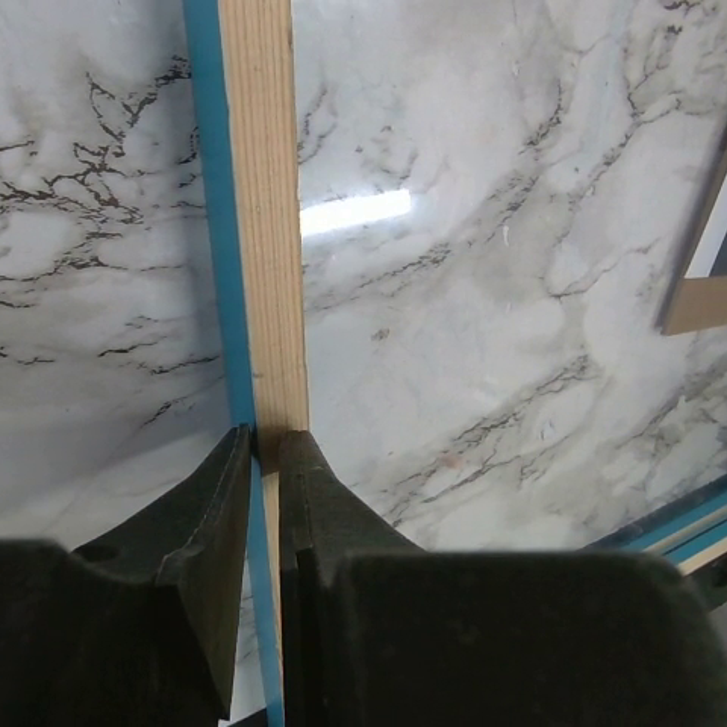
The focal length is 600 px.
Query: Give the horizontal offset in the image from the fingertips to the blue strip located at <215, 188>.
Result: Left by 1.0 centimetres.
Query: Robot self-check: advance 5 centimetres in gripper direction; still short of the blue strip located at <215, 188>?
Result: No.
